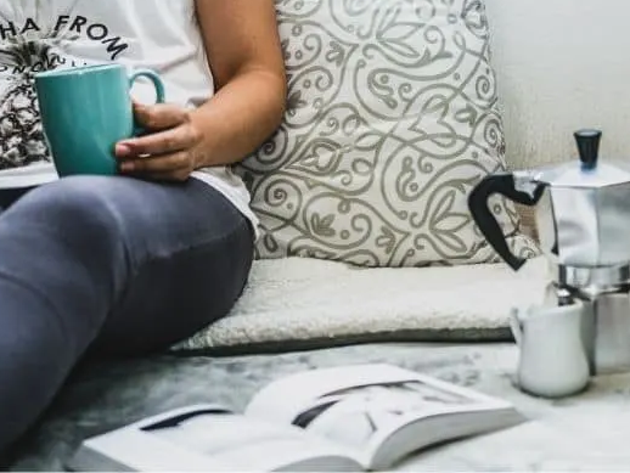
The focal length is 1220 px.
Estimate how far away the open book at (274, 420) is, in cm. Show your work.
Opposite edges: (126, 425), (522, 422)
Real size: about 28.0 cm
Size in pixels = sqrt((522 - 126)^2 + (425 - 422)^2) = 396 px
Distance from the camera = focal length * real size / size in pixels = 1220 * 28.0 / 396 = 86.3 cm
